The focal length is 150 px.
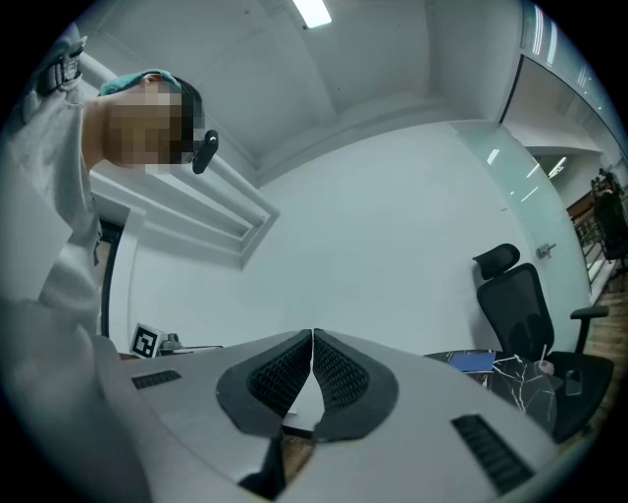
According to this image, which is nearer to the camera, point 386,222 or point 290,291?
point 386,222

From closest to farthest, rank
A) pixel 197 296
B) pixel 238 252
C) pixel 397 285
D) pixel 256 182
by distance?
pixel 397 285 < pixel 197 296 < pixel 238 252 < pixel 256 182

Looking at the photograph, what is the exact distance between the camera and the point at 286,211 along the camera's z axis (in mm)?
1353

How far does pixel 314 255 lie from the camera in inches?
44.18

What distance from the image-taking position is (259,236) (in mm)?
1402

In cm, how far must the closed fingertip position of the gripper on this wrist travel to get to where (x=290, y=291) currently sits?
105.4

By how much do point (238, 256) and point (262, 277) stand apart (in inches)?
16.00

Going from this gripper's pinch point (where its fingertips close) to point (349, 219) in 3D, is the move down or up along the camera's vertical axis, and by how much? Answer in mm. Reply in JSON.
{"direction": "up", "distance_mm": 311}

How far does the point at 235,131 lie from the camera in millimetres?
1505

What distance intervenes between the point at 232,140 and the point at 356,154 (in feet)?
5.402

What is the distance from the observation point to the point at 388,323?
0.812 m

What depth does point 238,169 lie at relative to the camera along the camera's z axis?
1.694 m

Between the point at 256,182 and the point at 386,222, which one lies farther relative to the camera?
the point at 256,182

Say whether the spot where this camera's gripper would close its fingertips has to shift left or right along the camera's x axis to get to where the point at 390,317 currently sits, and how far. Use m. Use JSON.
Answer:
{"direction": "right", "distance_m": 0.472}

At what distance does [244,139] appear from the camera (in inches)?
65.37

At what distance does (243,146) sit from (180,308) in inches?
84.42

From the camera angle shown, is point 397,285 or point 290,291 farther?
point 290,291

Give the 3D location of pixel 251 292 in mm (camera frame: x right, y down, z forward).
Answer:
(-567, 348, 1262)

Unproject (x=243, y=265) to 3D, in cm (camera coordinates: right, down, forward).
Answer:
(-69.8, 11.8, 138.5)

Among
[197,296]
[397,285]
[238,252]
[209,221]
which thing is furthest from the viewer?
[238,252]

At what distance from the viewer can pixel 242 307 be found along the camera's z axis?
1258 millimetres

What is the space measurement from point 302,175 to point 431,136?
4.482ft

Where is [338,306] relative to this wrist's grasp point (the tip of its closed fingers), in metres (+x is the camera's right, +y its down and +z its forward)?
(0.165, 0.298, 0.853)

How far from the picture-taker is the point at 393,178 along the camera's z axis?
3.407ft

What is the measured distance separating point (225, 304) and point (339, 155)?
1.744 m

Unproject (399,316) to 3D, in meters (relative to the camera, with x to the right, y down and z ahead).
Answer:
(0.522, 0.385, 0.797)

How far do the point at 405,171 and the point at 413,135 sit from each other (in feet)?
1.765
